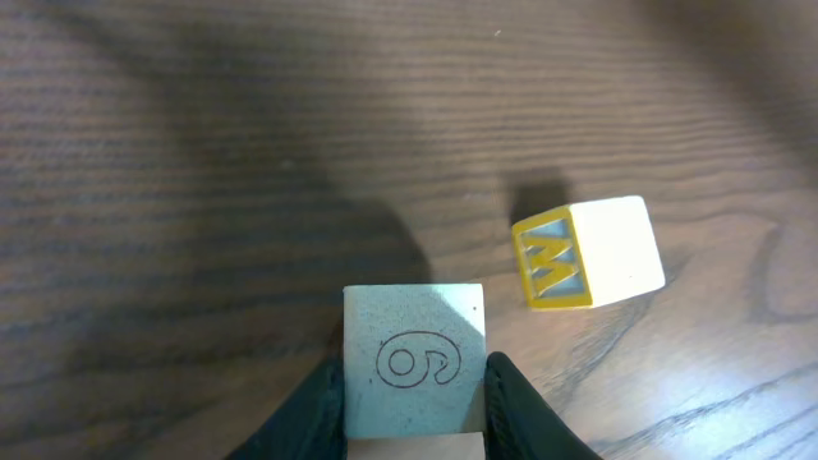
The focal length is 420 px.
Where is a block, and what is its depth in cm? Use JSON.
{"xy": [413, 323], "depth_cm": 8.6}
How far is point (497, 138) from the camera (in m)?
0.151
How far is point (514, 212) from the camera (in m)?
0.147
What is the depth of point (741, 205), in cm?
21.0
